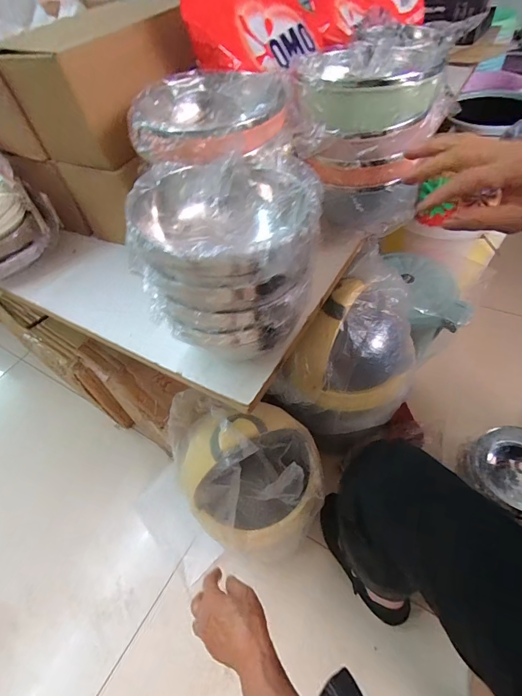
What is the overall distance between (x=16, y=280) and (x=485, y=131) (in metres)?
1.143

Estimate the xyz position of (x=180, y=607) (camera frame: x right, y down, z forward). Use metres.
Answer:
(-0.154, 0.493, 0.662)

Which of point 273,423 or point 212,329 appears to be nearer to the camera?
point 212,329

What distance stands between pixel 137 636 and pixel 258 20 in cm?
101.6

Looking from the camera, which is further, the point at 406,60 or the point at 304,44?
the point at 304,44

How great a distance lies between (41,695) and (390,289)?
930 mm

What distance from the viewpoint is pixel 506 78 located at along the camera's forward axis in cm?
105.2

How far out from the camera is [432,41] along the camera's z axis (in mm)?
434

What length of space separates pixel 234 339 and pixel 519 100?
1283 millimetres

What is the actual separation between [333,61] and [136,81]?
0.275 m

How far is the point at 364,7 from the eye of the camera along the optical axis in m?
0.665

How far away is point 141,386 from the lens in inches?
21.47

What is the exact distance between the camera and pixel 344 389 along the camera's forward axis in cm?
57.9

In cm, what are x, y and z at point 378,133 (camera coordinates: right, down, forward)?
(12.7, -23.4, 37.8)

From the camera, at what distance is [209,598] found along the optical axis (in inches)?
15.92

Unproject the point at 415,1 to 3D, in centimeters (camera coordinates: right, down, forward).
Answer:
(37.3, -83.3, 83.7)

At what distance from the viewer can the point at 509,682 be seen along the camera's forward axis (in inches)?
10.64

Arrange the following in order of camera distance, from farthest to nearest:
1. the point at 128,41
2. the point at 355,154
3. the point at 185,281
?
1. the point at 128,41
2. the point at 355,154
3. the point at 185,281

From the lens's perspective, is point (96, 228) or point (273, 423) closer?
point (273, 423)

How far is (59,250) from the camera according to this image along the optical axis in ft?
1.910

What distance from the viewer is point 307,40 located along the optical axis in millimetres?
520

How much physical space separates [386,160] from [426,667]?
784mm

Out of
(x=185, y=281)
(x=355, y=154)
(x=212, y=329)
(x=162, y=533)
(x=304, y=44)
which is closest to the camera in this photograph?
(x=185, y=281)
